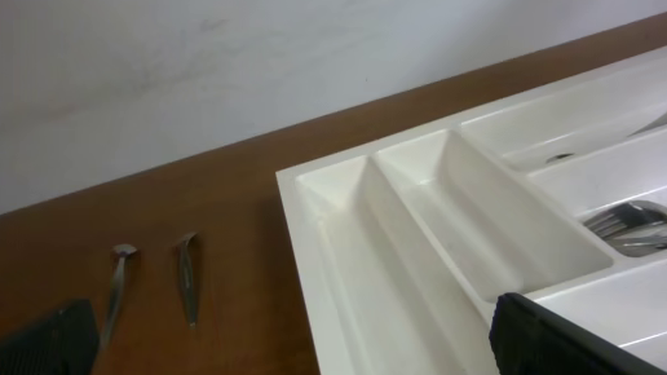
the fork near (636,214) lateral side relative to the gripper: right
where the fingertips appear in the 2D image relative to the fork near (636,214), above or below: below
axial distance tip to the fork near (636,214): 18.3 cm
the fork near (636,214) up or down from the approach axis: down
